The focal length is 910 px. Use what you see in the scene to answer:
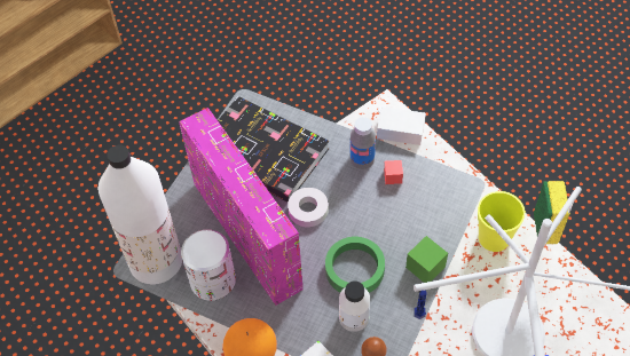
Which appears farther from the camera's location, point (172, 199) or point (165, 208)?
point (172, 199)

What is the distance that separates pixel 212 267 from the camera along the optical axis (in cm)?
140.9

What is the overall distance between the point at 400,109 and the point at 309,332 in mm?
455

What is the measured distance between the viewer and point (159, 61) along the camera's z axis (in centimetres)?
292.4

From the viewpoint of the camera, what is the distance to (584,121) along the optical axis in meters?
2.749

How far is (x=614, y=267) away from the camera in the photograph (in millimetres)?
2471

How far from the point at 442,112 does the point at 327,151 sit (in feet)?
3.929

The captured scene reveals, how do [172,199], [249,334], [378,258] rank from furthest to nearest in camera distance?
[172,199] > [378,258] > [249,334]

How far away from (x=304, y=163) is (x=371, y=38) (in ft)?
4.683

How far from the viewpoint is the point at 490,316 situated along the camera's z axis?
4.763ft

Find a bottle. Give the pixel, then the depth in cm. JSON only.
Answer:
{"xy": [362, 143], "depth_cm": 156.9}

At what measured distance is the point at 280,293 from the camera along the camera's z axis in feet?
4.805

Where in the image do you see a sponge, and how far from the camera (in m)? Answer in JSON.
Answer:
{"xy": [551, 207], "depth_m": 1.316}

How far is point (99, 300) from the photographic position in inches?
97.09

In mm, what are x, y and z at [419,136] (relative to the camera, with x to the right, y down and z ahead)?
(190, -75, 1636)

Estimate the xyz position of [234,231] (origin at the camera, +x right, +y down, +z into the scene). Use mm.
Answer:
(-131, 88, 1500)

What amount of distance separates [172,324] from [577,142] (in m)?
1.298

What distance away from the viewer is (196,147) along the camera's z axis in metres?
1.440
